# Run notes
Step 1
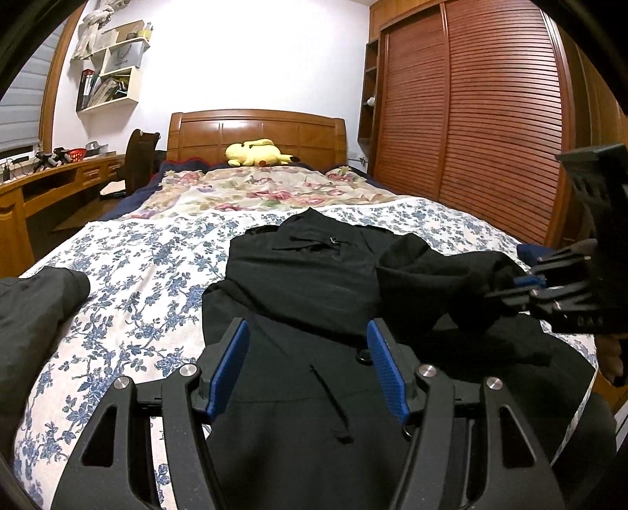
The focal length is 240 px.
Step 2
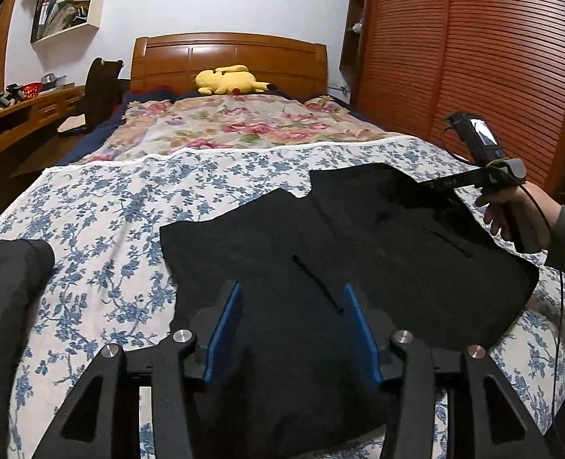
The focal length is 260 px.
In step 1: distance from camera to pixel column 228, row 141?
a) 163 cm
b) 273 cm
a
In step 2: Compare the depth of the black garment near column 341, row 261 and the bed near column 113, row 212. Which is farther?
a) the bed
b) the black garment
a
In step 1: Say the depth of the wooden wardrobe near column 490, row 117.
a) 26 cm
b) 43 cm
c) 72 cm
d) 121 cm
c
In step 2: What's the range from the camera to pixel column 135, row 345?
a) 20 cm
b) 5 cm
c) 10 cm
a
